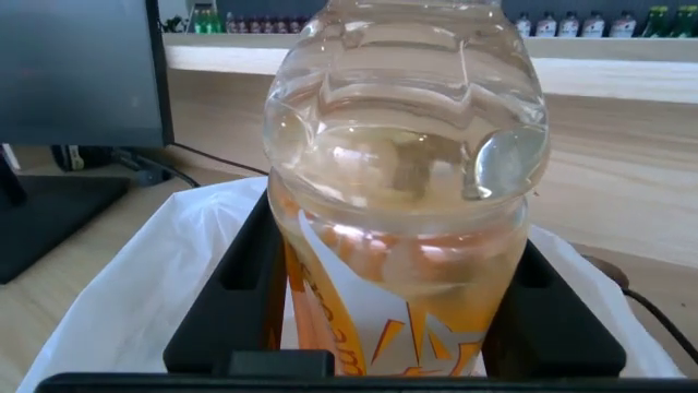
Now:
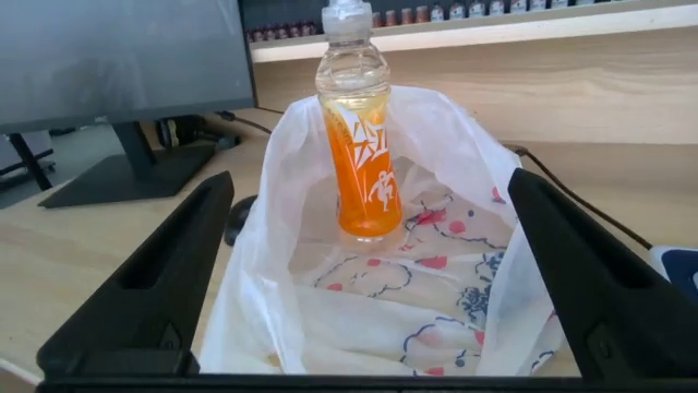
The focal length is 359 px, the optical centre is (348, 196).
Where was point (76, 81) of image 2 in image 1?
out of view
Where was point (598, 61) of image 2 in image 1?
out of view
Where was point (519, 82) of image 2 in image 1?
[628, 159]
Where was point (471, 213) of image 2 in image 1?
out of view
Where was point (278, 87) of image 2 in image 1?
[229, 106]
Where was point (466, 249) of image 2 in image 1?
out of view
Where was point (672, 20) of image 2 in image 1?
out of view
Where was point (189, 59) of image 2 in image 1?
[52, 49]
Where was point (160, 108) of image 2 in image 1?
[4, 127]
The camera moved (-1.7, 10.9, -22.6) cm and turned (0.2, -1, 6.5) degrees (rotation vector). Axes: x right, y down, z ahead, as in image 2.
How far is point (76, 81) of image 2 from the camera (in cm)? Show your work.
Match in image 1: out of view, so can't triangulate
Depth ≈ 55.0 cm
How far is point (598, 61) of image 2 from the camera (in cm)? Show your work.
Match in image 1: out of view, so can't triangulate
Depth ≈ 46.6 cm
